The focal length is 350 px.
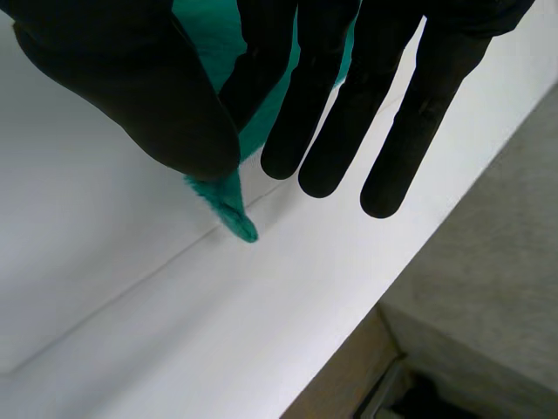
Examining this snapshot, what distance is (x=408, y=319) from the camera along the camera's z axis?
4.095 ft

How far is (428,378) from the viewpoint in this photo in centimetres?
136.9

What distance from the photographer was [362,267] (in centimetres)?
26.0

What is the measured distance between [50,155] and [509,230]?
2.972ft

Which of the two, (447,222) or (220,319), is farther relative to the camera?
(447,222)

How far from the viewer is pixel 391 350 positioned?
4.547 feet

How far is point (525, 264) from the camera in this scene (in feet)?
2.64

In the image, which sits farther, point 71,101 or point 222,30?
point 222,30

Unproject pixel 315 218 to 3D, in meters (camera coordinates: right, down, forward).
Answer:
(0.026, 0.008, 0.229)

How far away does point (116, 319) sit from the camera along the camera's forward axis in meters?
0.16

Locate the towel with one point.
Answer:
(228, 205)

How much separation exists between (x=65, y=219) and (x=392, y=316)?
4.432 feet

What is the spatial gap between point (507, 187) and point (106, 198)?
0.82 meters

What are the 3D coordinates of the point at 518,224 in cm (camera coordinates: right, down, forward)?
(54.4, 4.1, 76.4)

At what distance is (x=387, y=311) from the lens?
4.327 ft

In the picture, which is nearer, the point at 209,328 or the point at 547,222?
the point at 209,328

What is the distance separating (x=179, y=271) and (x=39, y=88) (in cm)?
10.0

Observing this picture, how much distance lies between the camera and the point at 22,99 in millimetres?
134
